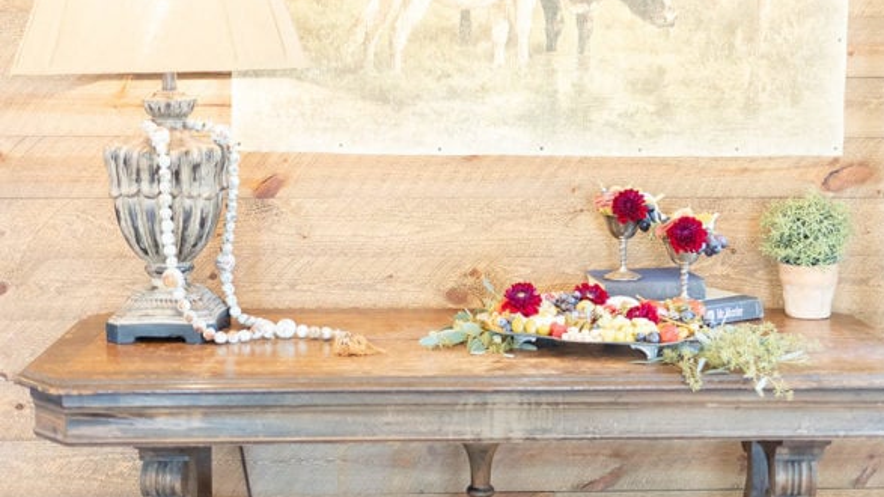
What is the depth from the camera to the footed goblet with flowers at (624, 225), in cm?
257.0
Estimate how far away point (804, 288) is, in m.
2.676
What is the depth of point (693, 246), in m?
2.510
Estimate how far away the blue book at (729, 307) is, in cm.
252.5
